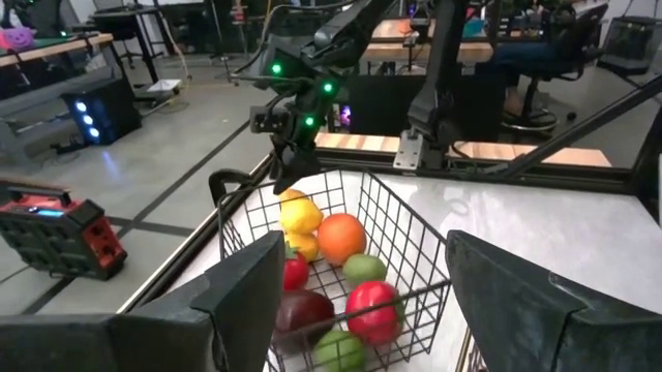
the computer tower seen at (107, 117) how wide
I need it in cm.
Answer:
57.0 centimetres.
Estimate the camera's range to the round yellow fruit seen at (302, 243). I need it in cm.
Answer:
47.9 centimetres.
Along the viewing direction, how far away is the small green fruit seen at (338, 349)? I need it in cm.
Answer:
32.5 centimetres.
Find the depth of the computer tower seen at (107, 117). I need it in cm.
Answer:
305.8 centimetres.
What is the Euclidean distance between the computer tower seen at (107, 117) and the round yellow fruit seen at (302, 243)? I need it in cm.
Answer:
337.7 centimetres.
